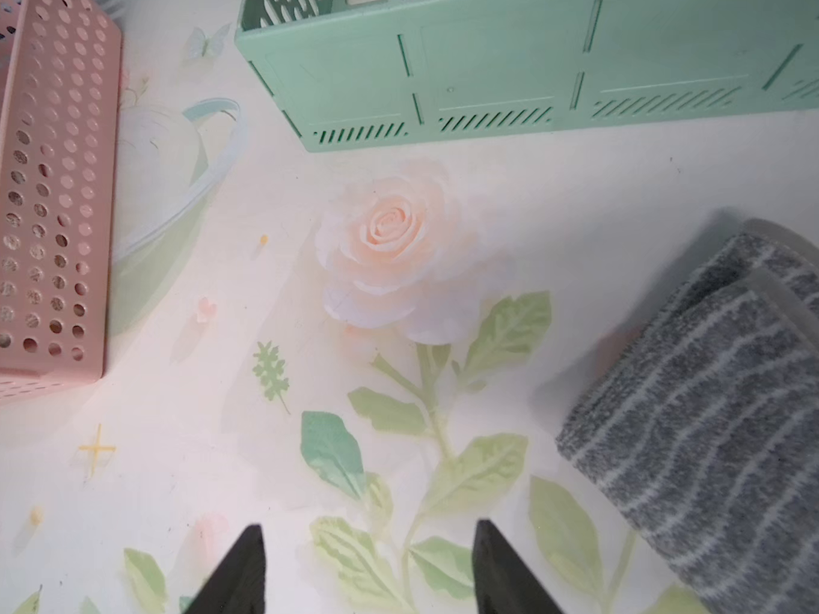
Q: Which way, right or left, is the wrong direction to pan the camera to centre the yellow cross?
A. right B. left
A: A. right
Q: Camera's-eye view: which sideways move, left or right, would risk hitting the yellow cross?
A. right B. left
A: B. left
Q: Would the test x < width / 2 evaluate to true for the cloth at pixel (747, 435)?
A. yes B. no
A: B. no
